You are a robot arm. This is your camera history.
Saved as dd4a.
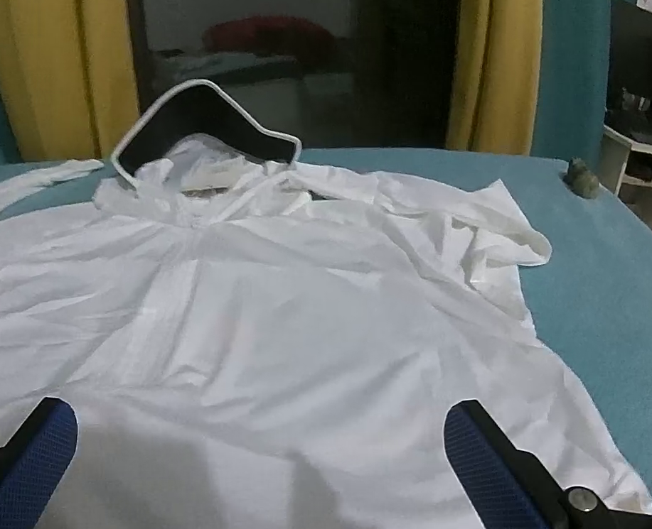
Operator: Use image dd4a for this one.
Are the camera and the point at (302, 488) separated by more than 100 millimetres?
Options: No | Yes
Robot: Yes
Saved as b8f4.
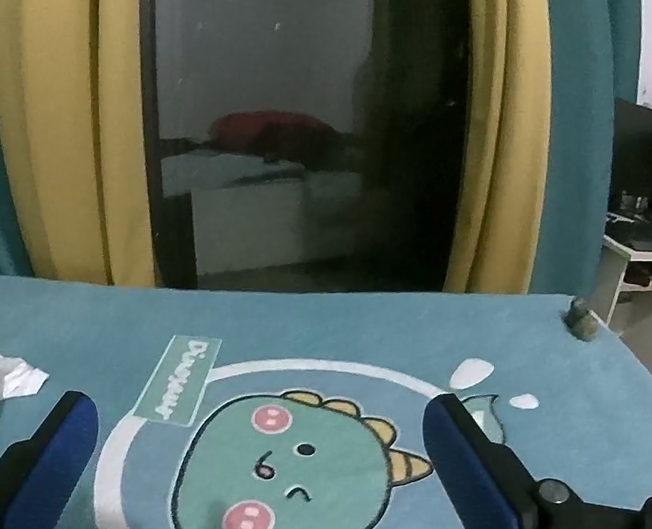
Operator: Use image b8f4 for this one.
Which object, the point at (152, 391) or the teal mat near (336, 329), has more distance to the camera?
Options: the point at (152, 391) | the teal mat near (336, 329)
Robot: the teal mat near (336, 329)
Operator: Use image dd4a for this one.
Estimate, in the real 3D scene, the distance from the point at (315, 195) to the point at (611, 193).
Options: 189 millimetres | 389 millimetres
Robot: 389 millimetres
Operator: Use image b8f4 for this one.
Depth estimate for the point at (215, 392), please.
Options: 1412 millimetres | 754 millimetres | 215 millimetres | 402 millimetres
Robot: 402 millimetres
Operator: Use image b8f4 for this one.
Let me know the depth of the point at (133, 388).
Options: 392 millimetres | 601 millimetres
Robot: 392 millimetres
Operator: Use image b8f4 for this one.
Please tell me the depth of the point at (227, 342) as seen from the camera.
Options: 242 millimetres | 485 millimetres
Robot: 485 millimetres
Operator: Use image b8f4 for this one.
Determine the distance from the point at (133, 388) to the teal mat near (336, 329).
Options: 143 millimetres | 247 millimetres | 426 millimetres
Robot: 247 millimetres
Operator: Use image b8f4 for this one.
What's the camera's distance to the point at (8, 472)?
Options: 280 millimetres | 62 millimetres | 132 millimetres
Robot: 62 millimetres
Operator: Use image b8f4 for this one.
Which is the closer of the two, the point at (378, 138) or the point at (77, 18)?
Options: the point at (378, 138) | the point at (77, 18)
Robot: the point at (77, 18)
